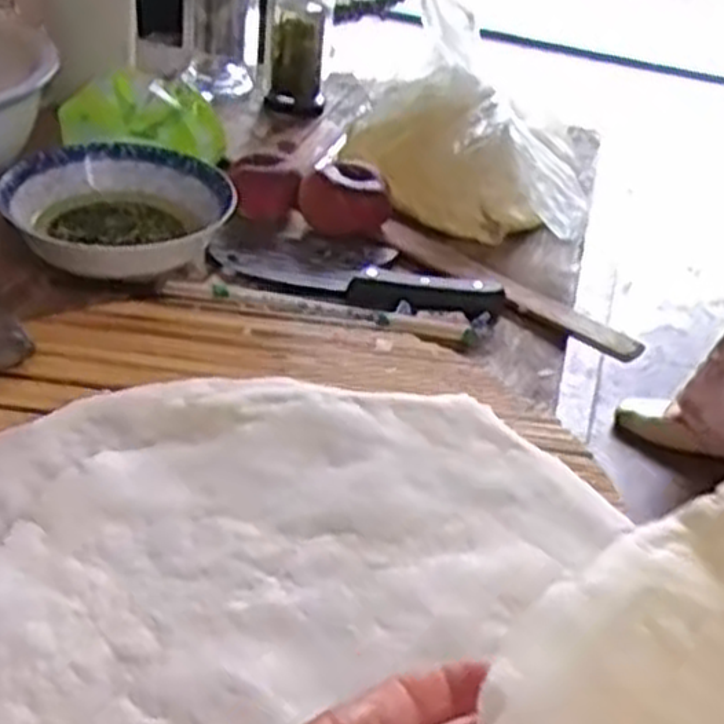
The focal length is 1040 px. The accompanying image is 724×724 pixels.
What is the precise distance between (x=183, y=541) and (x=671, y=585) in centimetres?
24.7

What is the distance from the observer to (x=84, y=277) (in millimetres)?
799

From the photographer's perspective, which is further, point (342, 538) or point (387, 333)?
point (387, 333)

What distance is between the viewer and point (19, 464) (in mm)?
576

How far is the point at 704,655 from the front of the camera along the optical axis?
0.401 m

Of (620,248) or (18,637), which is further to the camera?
(620,248)

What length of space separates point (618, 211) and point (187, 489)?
1.754 meters

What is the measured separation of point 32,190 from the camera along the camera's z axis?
853 mm

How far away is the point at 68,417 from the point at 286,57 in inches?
24.75

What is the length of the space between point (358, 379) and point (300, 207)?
260 millimetres

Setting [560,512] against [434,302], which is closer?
[560,512]

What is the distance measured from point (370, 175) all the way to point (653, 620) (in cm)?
56.1

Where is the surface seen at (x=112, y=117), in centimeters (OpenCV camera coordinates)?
(-23.5, -23.0, 97.2)

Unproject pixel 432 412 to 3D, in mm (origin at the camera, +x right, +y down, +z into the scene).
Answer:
(43, 31, 641)

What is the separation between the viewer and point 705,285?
80.19 inches

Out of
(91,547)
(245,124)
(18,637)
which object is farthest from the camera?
(245,124)

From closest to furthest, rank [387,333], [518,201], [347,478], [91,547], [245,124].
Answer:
[91,547] < [347,478] < [387,333] < [518,201] < [245,124]

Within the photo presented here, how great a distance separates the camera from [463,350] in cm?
75.4

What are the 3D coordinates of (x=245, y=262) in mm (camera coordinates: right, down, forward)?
(-94, -81, 843)

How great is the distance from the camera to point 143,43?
1164 millimetres

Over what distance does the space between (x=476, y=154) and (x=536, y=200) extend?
2.80 inches

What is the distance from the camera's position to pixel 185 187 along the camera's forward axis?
0.893 meters

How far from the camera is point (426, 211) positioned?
3.011ft
